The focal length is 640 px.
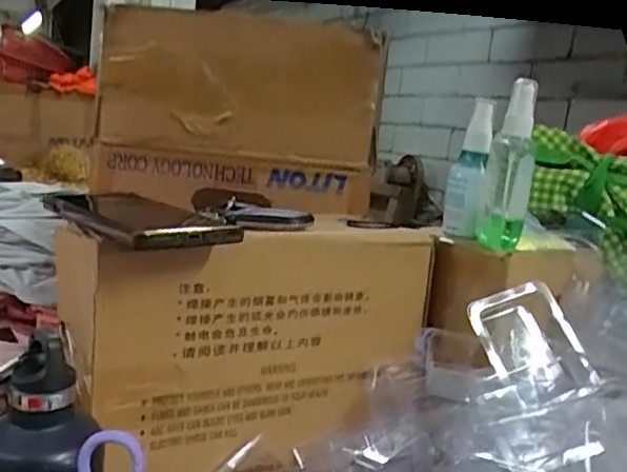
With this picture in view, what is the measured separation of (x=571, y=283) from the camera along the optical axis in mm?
539

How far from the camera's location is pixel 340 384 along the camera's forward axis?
52.5cm

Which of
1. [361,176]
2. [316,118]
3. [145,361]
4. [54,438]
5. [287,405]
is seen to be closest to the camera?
[54,438]

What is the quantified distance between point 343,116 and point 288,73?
0.111 metres

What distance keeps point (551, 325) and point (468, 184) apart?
14.0 centimetres

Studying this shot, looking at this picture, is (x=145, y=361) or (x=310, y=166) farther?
(x=310, y=166)

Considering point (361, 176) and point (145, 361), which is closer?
point (145, 361)

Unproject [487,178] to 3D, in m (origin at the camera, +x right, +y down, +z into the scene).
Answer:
(0.150, -0.049, 0.553)

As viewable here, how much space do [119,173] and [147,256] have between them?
13.38 inches

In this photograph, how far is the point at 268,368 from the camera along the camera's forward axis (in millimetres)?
490

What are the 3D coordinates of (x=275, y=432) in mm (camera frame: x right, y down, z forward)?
(-30, 153, 501)

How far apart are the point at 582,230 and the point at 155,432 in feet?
1.402

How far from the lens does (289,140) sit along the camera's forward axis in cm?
82.5

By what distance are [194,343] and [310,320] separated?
95mm

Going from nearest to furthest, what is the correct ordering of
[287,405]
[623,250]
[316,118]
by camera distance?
[287,405], [623,250], [316,118]

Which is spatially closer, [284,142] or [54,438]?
[54,438]

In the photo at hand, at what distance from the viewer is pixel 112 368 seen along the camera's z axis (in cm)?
42.8

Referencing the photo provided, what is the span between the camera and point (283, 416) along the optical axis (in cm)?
50.4

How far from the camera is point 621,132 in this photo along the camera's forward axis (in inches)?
29.35

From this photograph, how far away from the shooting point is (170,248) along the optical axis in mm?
409

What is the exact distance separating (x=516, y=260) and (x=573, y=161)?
7.02 inches

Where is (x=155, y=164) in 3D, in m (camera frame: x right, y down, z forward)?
(-0.175, -0.079, 0.711)

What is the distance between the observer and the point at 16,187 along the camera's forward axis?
562 millimetres
